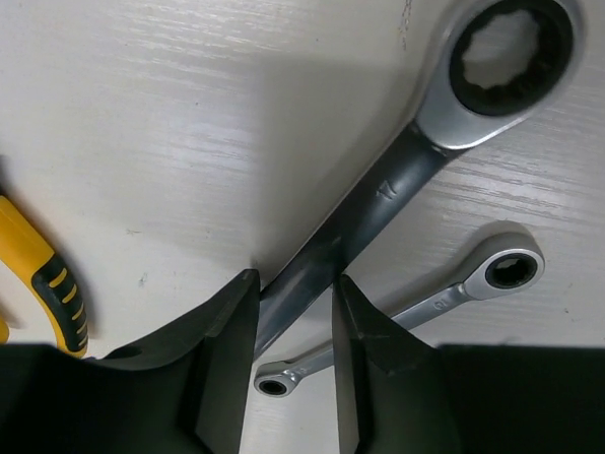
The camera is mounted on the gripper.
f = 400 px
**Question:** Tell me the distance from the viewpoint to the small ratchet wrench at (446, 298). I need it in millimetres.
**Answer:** about 143 millimetres

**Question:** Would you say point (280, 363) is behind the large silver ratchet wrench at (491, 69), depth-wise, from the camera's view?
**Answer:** yes

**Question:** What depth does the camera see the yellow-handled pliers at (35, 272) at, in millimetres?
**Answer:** about 148 millimetres

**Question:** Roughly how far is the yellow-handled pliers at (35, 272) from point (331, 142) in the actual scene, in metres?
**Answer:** about 0.120 metres

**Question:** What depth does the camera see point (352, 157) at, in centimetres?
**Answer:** about 11.8 centimetres

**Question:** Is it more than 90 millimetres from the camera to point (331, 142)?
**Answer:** yes

